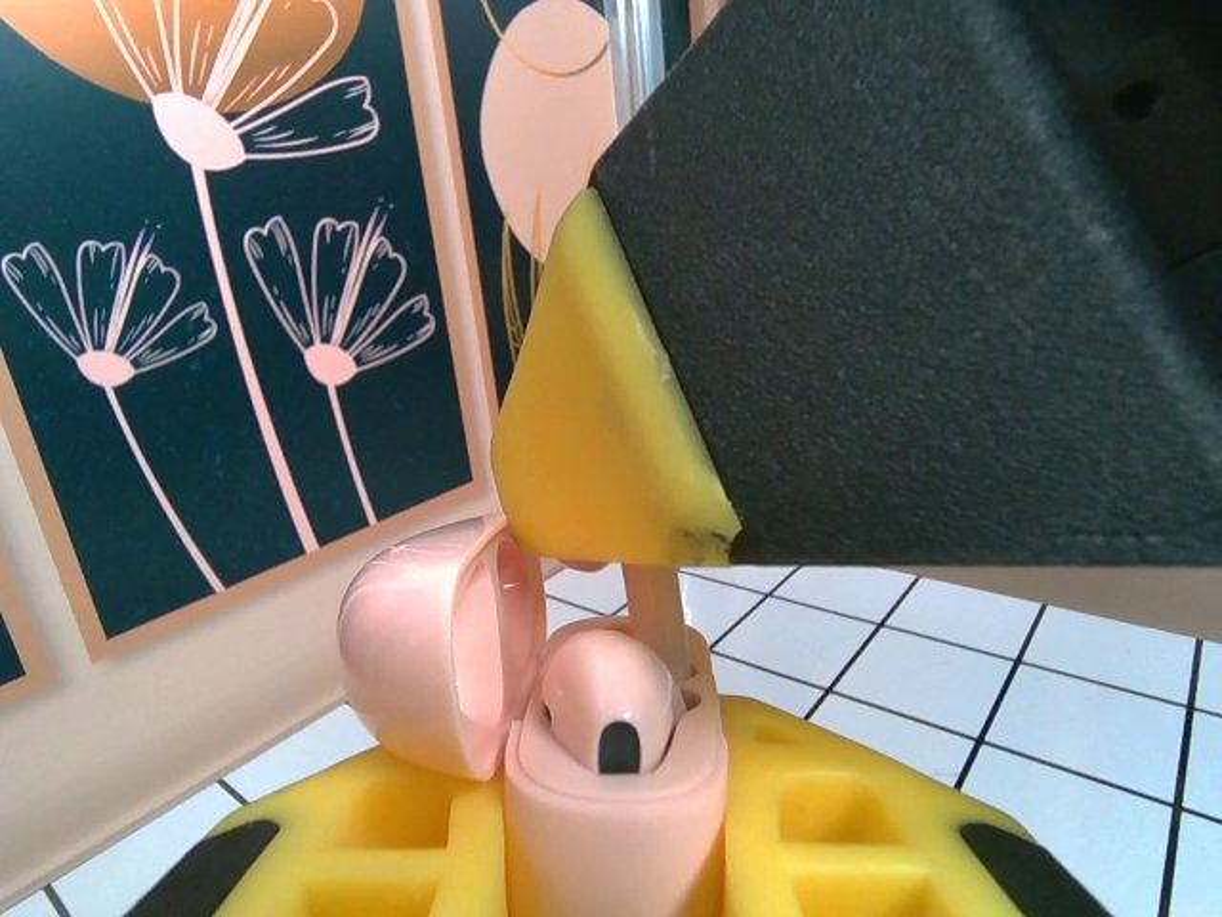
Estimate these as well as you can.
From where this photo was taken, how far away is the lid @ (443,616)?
6.6 cm
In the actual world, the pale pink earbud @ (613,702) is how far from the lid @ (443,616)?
1.6 cm
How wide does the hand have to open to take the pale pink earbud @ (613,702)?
1.4 cm
